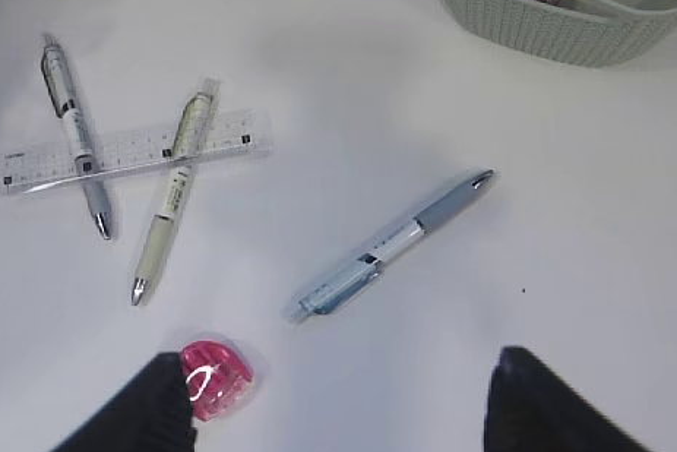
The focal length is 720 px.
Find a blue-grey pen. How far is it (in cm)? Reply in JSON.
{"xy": [361, 272], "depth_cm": 41.5}
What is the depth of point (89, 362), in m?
0.426
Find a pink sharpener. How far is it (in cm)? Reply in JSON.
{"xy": [218, 378], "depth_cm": 39.9}
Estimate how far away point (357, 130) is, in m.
0.448
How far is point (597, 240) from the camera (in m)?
0.417
